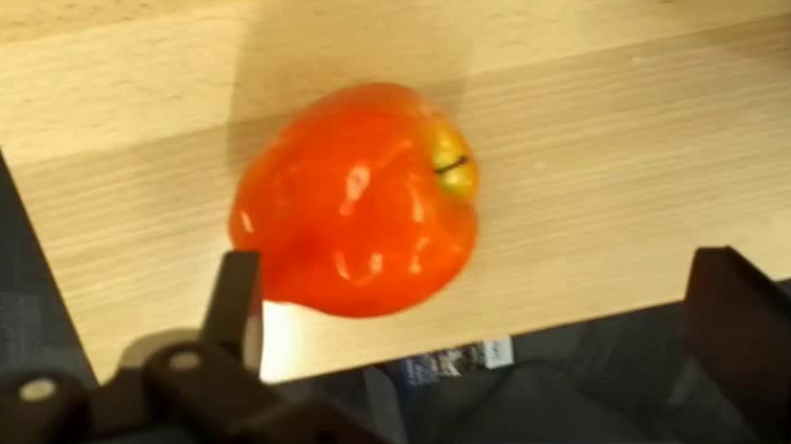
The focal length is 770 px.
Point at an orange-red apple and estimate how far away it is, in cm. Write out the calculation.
Pixel: (359, 199)
Edges: (233, 200), (474, 200)
Apparent size = 474 − 233 = 241 px
Actual size ≈ 7.8 cm
Distance from the camera = focal length × actual size ÷ apparent size = 770 × 7.8 ÷ 241 = 24.9 cm
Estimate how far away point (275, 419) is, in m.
0.092
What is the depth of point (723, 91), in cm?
29.8
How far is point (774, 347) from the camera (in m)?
0.129
